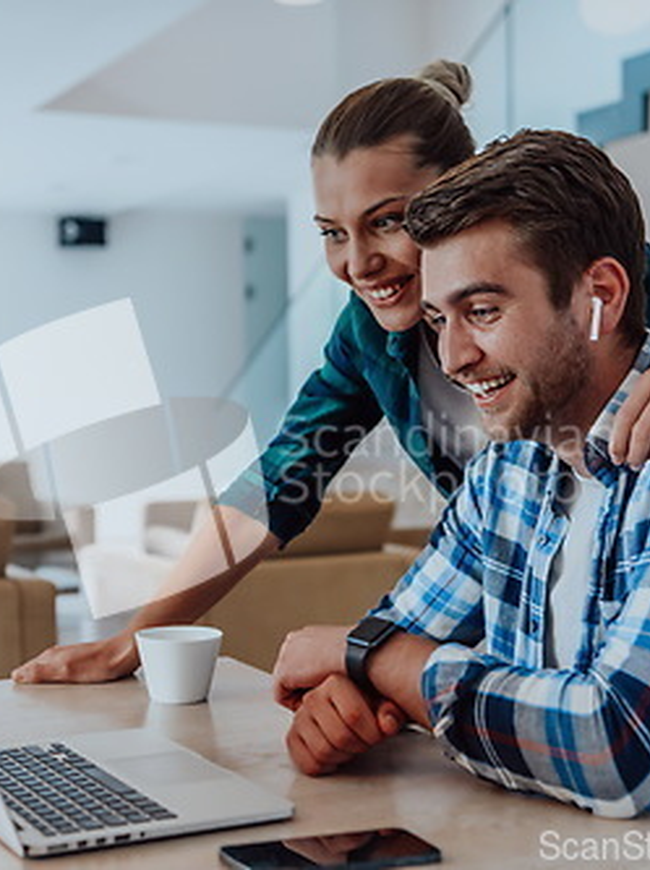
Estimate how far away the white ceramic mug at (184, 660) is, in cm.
140.7
